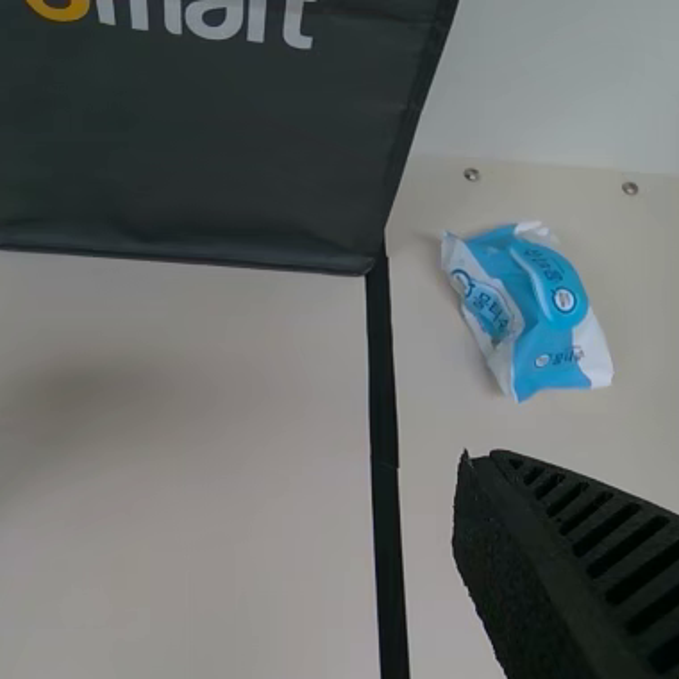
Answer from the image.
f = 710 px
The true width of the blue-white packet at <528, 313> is 8 centimetres.
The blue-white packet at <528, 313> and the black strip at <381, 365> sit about 10 centimetres from each other.
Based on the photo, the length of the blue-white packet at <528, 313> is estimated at 13 centimetres.
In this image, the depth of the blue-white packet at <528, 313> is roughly 46 centimetres.
